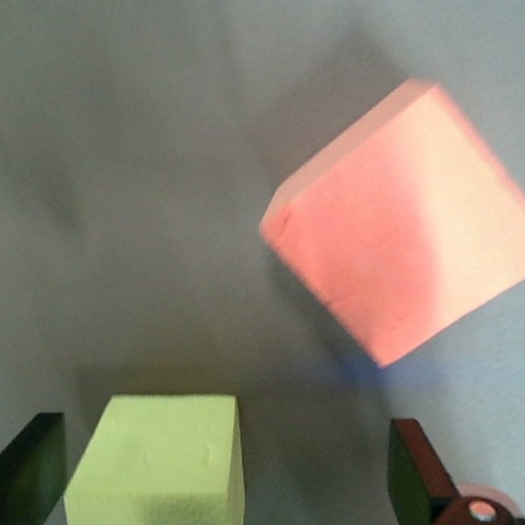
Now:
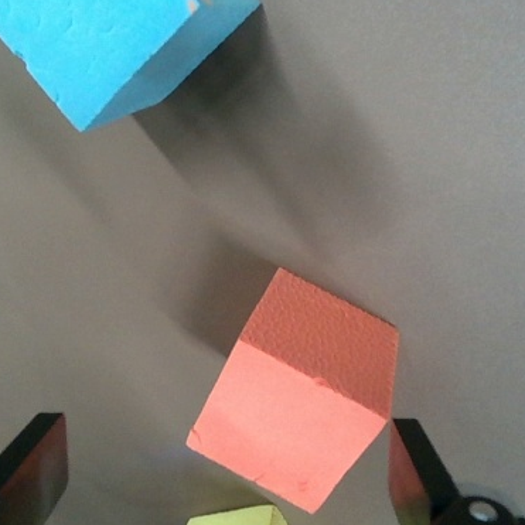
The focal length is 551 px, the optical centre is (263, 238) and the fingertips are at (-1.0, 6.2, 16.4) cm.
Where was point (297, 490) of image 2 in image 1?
[386, 328]
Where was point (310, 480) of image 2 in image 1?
[410, 321]
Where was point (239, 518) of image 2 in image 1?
[189, 404]
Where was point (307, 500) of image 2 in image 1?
[387, 346]
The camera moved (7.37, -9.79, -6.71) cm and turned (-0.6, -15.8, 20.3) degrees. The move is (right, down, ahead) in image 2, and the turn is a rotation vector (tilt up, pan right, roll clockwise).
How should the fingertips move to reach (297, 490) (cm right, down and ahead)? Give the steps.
Same point in image 1: (386, 328)
Lens distortion: small
With the camera's turn undone = (386, 328) rotated by (0.6, 15.8, -20.3) degrees = (584, 250)
Parallax in x = 584 − 297 = 287 px
Pixels from centre = 584 − 263 = 321 px
Depth = (focal length × move right − pixels from centre × move ahead) ÷ parallax = (551 × 7.37 − 321 × (-6.71)) ÷ 287 = (4060.87 − (-2153.91)) ÷ 287 = 6214.78 ÷ 287 = 21.7 cm
Right of the camera = (x − centre x) × depth ÷ focal length = (297 − 263) × 21.7 ÷ 551 = 1.3 cm
Down from the camera = (y − centre y) × depth ÷ focal length = (490 − 238) × 21.7 ÷ 551 = 9.9 cm
Offset = (right, down, depth) − fingertips = (1.3, 9.9, 21.7) − (-1.0, 6.2, 16.4) = (2.3, 3.7, 5.3) cm
If I closed now, would that point be between the fingertips? no
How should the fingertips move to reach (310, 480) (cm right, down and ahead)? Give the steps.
Same point in image 1: (410, 321)
Lens distortion: small
With the camera's turn undone = (410, 321) rotated by (0.6, 15.8, -20.3) degrees = (610, 233)
Parallax in x = 610 − 310 = 300 px
Pixels from centre = 610 − 263 = 347 px
Depth = (focal length × move right − pixels from centre × move ahead) ÷ parallax = (551 × 7.37 − 347 × (-6.71)) ÷ 300 = (4060.87 − (-2328.37)) ÷ 300 = 6389.24 ÷ 300 = 21.3 cm
Right of the camera = (x − centre x) × depth ÷ focal length = (310 − 263) × 21.3 ÷ 551 = 1.8 cm
Down from the camera = (y − centre y) × depth ÷ focal length = (480 − 238) × 21.3 ÷ 551 = 9.4 cm
Offset = (right, down, depth) − fingertips = (1.8, 9.4, 21.3) − (-1.0, 6.2, 16.4) = (2.8, 3.2, 4.9) cm
If I closed now, would that point be between the fingertips? no
